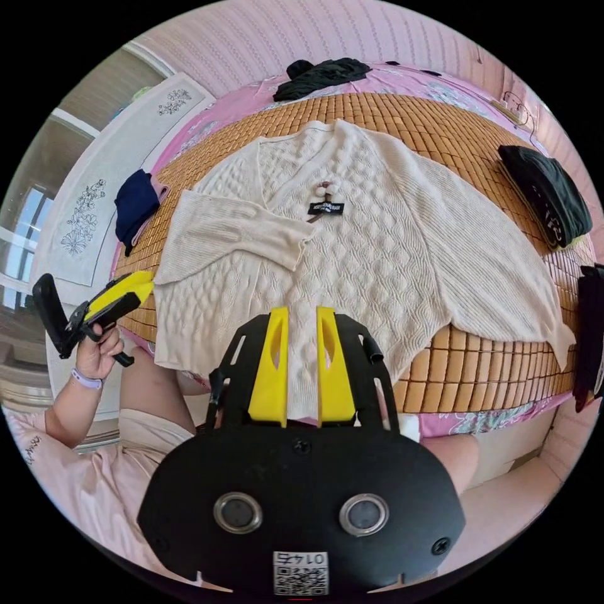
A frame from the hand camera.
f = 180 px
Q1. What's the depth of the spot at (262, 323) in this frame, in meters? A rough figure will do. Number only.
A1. 0.10

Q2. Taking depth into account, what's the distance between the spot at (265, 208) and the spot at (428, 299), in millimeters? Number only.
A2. 232

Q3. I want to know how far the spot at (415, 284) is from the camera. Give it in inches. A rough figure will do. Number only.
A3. 6

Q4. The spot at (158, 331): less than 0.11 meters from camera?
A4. no

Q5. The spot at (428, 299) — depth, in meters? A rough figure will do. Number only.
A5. 0.15

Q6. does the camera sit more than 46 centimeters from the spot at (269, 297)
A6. no

